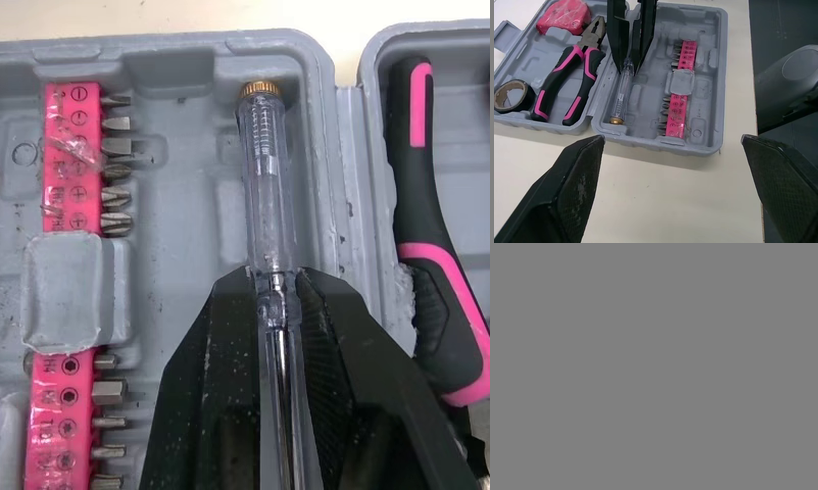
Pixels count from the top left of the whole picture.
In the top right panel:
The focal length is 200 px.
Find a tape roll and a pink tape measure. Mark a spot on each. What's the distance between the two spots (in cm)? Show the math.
Tape roll: at (510, 96), depth ≈ 20.8 cm
Pink tape measure: at (562, 17), depth ≈ 25.3 cm
Offset across the image ≈ 11.2 cm
Depth offset = 25.3 − 20.8 = 4.5 cm
Distance = √(offset across the image² + depth offset²) = √(11.2² + 4.5²) = 12.1 cm
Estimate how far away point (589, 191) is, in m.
0.077
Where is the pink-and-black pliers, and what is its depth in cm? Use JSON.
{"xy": [557, 79], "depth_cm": 21.2}
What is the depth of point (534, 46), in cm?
24.8
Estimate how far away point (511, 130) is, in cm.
20.4
